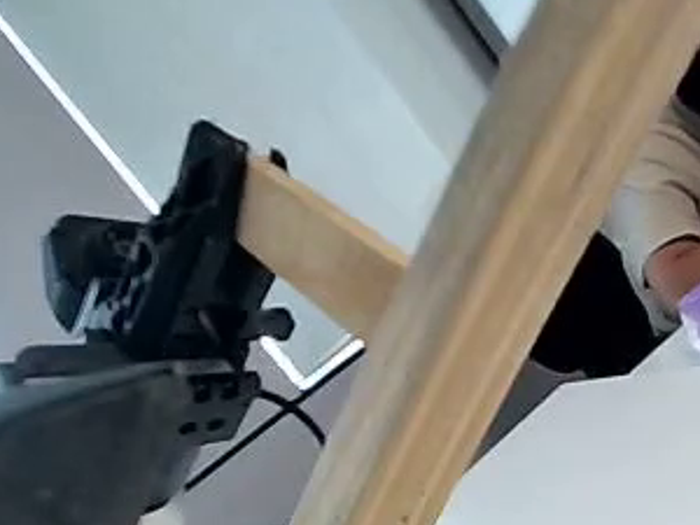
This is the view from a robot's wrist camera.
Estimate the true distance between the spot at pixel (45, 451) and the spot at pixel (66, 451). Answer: About 0.1 inches.
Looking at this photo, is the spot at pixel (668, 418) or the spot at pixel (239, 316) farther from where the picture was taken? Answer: The spot at pixel (668, 418) is further.
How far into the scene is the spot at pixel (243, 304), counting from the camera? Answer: 12.2 inches from the camera.
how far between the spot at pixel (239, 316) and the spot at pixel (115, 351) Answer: Roughly 2.0 inches in a straight line.
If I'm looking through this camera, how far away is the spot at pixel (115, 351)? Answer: Close to 12.1 inches.
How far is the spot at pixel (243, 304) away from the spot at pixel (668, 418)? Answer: Around 18.9 inches.
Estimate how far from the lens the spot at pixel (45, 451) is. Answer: Roughly 2.7 inches from the viewpoint.
